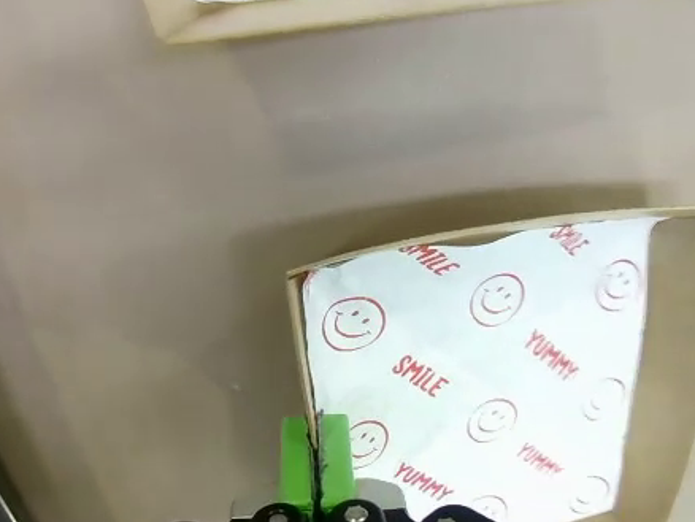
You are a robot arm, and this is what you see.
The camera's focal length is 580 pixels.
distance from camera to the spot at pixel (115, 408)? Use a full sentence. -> In this image, the depth of the spot at pixel (115, 408) is roughly 0.165 m.
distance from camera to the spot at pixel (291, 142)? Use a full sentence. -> In this image, the depth of the spot at pixel (291, 142) is roughly 0.148 m.
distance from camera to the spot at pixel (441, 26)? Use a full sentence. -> In this image, the depth of the spot at pixel (441, 26) is roughly 0.143 m.
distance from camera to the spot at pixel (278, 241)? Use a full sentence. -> In this image, the depth of the spot at pixel (278, 241) is roughly 0.155 m.
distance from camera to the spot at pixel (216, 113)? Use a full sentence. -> In this image, the depth of the spot at pixel (216, 113) is roughly 0.143 m.
